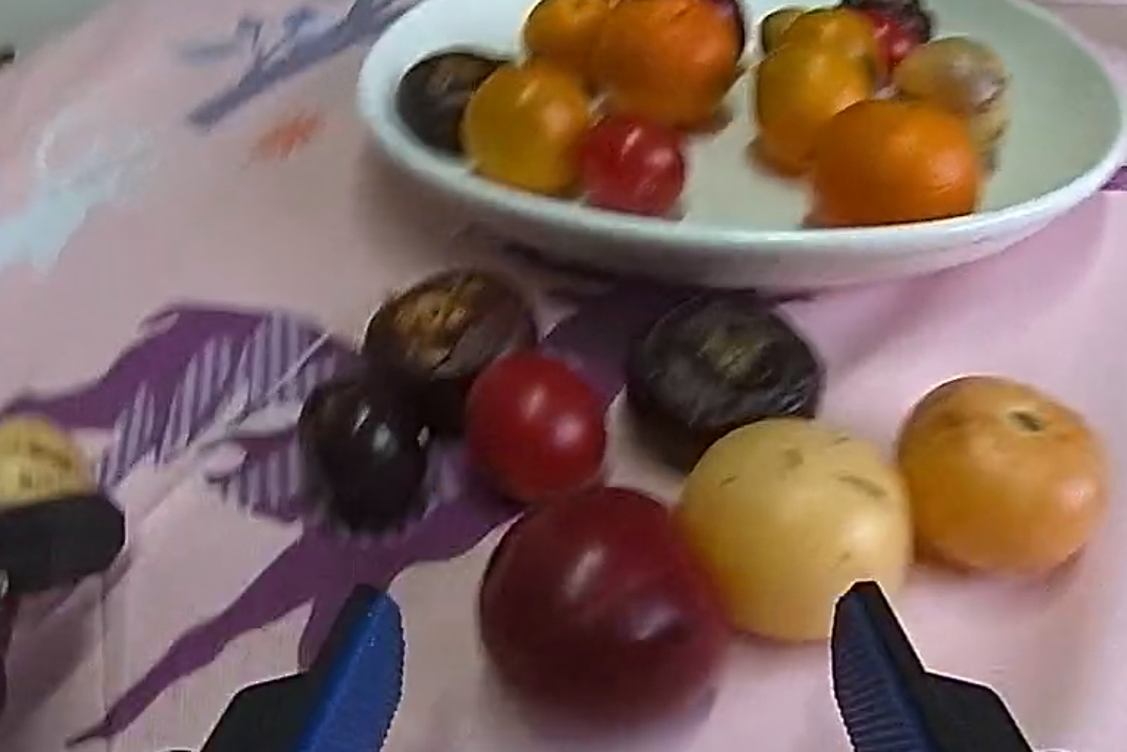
Query: If a laser pointer held at the dark red fruit at (605, 605) put its dot on the pale yellow fruit at (795, 527), in which direction across the image was it shining, right or left?
Result: right
Query: Which way would a fan aimed from the orange-yellow fruit at (1002, 477) at the small red fruit at (536, 421) push the air, right or left as seen by the camera?
Result: left
Query: After applying np.flipud to the image, which would appear higher, the small red fruit at (536, 421) or the dark red fruit at (605, 605)?
Result: the dark red fruit
Query: Drawing a vertical divider line midway between the small red fruit at (536, 421) and the orange-yellow fruit at (1002, 477), which side of it is the orange-yellow fruit at (1002, 477) on, right or left?
Result: right
Query: Reading the image from its top edge downward, does the dark red fruit at (605, 605) come after the orange-yellow fruit at (1002, 477)?
Result: yes
Query: If the pale yellow fruit at (795, 527) and the dark red fruit at (605, 605) swapped places, on which side of the pale yellow fruit at (795, 527) would the dark red fruit at (605, 605) then be in the image, left or right?
Result: right
